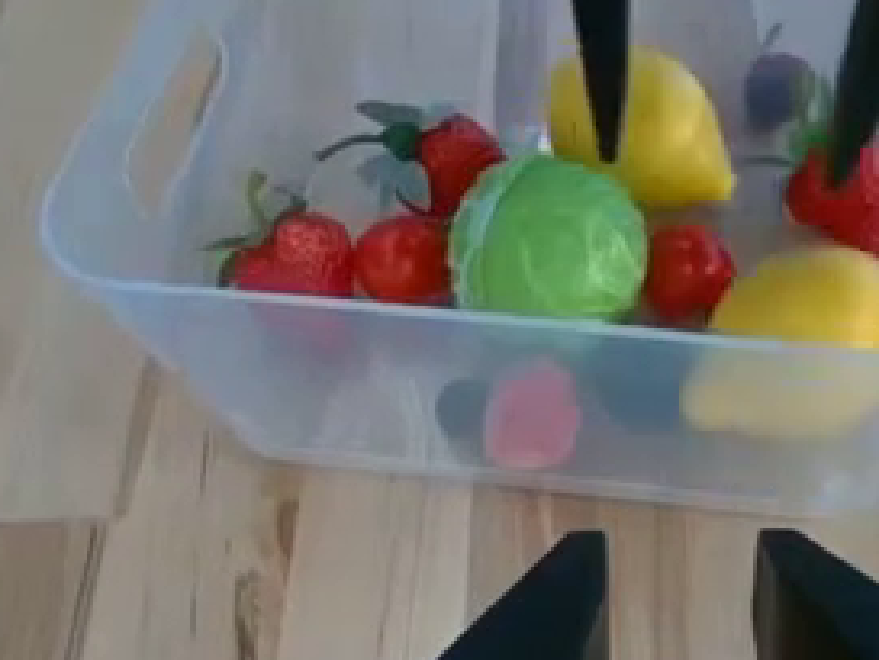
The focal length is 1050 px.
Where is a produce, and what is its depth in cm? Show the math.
Pixel: (552, 230)
Opposite edges: (452, 236), (645, 236)
Apparent size = 645 - 452 = 193 px
True size ≈ 4.7 cm
Depth = focal length × true size / apparent size = 1050 × 4.7 / 193 = 25.6 cm
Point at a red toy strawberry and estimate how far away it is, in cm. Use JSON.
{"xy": [436, 140], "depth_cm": 29.7}
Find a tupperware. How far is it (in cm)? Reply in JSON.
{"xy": [336, 20], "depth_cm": 32.5}
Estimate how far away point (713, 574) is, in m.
0.252
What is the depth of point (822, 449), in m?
0.225
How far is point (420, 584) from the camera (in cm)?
25.4
